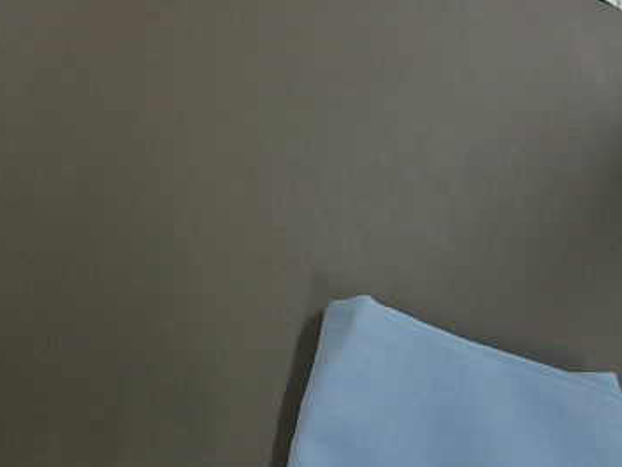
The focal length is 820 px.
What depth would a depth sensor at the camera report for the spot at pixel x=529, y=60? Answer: 0.353 metres
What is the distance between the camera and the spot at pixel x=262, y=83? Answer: 0.290 metres
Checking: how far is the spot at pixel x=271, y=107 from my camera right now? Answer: 0.288 metres
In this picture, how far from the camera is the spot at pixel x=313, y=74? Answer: 0.302 metres
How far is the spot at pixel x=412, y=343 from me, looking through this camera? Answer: 0.271 metres
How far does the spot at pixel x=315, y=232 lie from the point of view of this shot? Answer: 0.274 metres
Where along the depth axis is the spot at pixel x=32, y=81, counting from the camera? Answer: 0.255 metres
